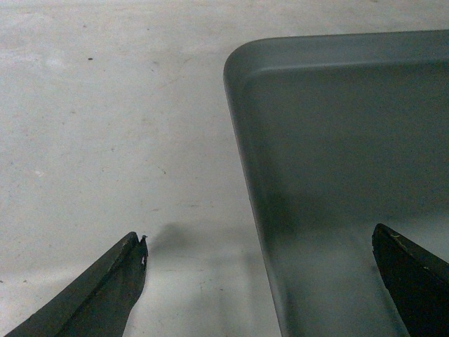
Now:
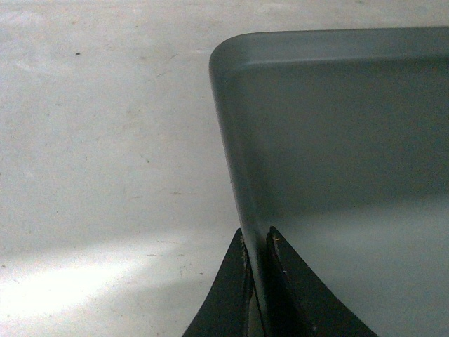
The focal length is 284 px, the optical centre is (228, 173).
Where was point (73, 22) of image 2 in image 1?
[84, 26]
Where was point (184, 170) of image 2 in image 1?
[201, 182]
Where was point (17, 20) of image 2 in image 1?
[29, 23]
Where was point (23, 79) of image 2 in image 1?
[37, 86]
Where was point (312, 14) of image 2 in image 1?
[326, 14]
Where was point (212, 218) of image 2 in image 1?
[231, 232]
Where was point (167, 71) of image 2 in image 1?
[180, 76]
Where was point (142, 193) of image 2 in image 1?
[159, 206]
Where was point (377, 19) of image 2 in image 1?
[393, 19]
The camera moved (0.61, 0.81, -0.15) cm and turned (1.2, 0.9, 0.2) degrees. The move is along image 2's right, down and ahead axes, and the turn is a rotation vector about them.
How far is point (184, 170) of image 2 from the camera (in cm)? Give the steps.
In image 1: (201, 182)
Lens distortion: small
With the camera's turn undone = (201, 182) rotated by (-1.2, -0.9, -0.2) degrees = (197, 188)
Disparity in y = 188 - 170 = 18 px
Pixels from centre = 188 - 173 = 15 px
Depth = (focal length * move down - pixels from centre * move ahead) / disparity = (284 * 0.81 - 15 * (-0.15)) / 18 = (230.04 - (-2.25)) / 18 = 232.29 / 18 = 12.9 cm
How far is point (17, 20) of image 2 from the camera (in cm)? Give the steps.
In image 1: (29, 23)
Lens distortion: small
With the camera's turn undone = (29, 23) rotated by (-1.2, -0.9, -0.2) degrees = (24, 30)
Disparity in y = 30 - 20 = 10 px
Pixels from centre = 30 - 173 = -143 px
Depth = (focal length * move down - pixels from centre * move ahead) / disparity = (284 * 0.81 - (-143) * (-0.15)) / 10 = (230.04 - 21.45) / 10 = 208.59 / 10 = 20.9 cm
